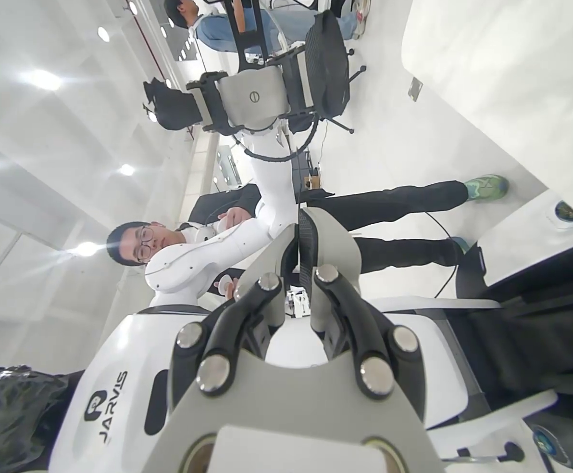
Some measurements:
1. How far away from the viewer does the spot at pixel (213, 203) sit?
I'd estimate 35.4 inches.
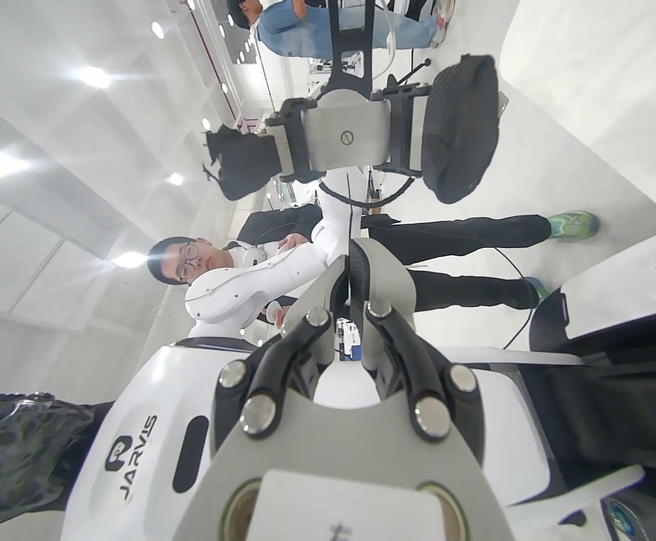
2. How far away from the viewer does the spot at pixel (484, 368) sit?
I'd estimate 16.6 inches.
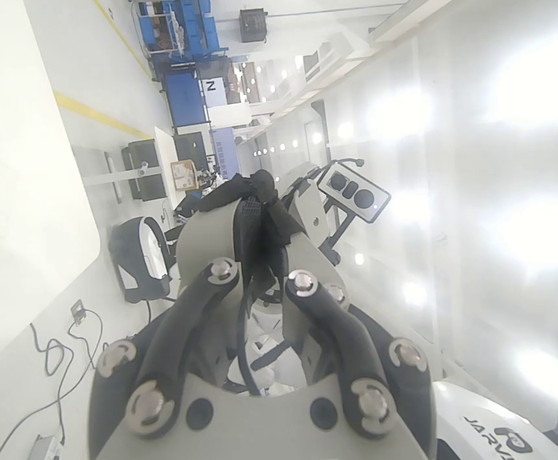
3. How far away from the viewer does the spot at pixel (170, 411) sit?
I'd estimate 2.6 inches.
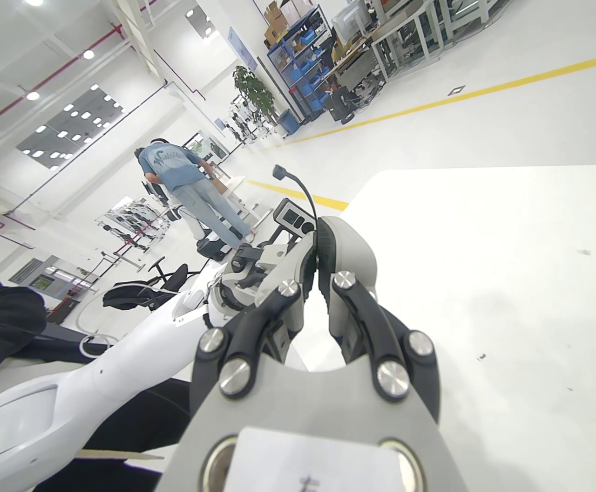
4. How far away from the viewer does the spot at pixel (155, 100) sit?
I'd estimate 209.6 inches.
